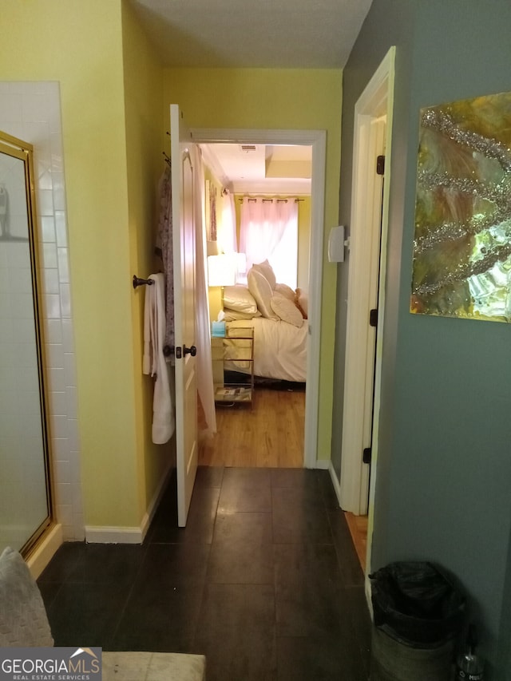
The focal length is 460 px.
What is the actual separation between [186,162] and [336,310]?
125 centimetres

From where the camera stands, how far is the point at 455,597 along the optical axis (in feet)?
4.56

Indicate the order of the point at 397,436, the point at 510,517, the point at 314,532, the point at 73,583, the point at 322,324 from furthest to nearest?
the point at 322,324 → the point at 314,532 → the point at 73,583 → the point at 397,436 → the point at 510,517

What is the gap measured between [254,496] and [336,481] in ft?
1.67

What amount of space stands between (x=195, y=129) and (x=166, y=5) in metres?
0.75

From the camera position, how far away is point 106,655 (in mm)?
1158

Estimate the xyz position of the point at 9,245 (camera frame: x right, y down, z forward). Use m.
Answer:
(-1.09, -0.42, 2.04)

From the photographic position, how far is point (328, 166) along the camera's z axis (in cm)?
280

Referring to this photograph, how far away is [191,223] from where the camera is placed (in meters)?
2.52

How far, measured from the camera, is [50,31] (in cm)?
191

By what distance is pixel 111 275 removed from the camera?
2.06 metres

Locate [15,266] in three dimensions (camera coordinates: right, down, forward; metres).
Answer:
(-1.07, -0.33, 2.06)

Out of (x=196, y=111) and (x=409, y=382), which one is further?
(x=196, y=111)

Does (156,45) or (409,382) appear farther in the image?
(156,45)

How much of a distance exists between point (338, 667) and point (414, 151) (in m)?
1.74

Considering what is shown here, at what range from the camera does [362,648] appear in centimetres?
167

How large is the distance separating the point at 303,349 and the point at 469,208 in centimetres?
336

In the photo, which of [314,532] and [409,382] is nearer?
[409,382]

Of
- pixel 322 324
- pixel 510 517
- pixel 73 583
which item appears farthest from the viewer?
pixel 322 324

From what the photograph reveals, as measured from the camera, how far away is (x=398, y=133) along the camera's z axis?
158cm

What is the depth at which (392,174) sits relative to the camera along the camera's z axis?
1.67 meters

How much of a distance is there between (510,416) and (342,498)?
4.86 feet

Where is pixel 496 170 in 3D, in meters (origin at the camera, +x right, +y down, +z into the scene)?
(0.66, -0.47, 1.27)
